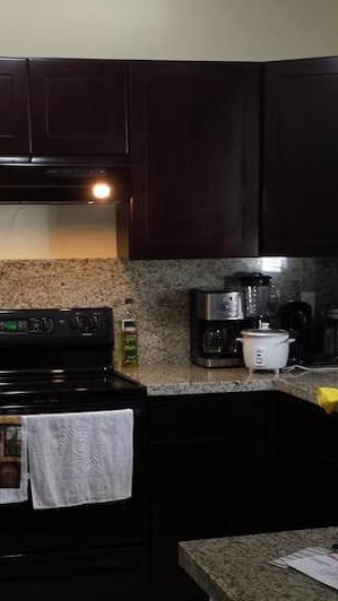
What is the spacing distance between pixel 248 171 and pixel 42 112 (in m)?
0.87

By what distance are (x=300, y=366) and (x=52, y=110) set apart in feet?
4.68

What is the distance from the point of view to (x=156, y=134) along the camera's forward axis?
455 centimetres

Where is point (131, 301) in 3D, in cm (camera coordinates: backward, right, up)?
(-486, -16, 0)

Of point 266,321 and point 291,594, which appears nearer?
point 291,594

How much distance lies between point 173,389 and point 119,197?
85 centimetres

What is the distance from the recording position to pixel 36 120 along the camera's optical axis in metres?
4.42

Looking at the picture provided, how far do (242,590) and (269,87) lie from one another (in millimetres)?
3104

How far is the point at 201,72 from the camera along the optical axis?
15.0 ft

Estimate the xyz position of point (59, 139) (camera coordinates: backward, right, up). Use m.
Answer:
(-4.44, -0.43, 0.62)

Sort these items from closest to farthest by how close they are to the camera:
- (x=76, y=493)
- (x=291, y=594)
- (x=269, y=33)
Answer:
(x=291, y=594) < (x=76, y=493) < (x=269, y=33)

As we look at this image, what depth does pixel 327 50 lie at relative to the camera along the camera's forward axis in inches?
198

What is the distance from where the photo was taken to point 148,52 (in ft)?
15.8

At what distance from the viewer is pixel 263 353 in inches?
177

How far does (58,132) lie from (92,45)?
53 centimetres

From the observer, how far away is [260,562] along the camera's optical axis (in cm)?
201

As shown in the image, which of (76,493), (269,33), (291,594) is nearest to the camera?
(291,594)

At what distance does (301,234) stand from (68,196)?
97 cm

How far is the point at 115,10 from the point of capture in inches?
188

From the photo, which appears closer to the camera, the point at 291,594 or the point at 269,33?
the point at 291,594

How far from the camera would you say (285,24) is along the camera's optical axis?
4.98 m

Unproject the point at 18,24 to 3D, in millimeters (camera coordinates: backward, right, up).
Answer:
(-4682, -612, 1118)
